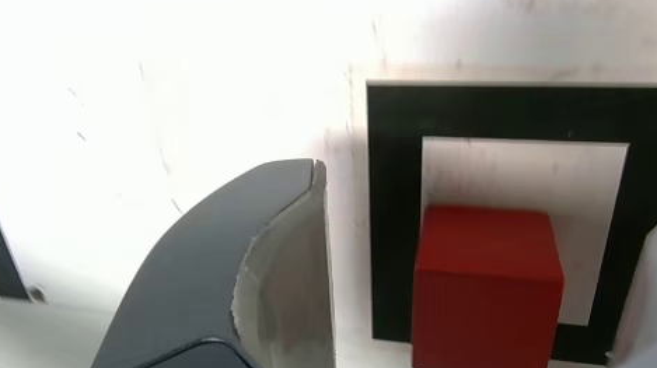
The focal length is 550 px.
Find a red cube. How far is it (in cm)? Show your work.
Pixel: (486, 272)
Edges: (414, 283), (559, 302)
Size in pixels = sqrt((559 - 414)^2 + (302 - 283)^2) = 146 px
Actual size ≈ 3.9 cm
Depth = focal length * actual size / size in pixels = 550 * 3.9 / 146 = 14.7 cm
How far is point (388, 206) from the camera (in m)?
0.193
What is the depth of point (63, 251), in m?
0.244
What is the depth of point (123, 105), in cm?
20.0
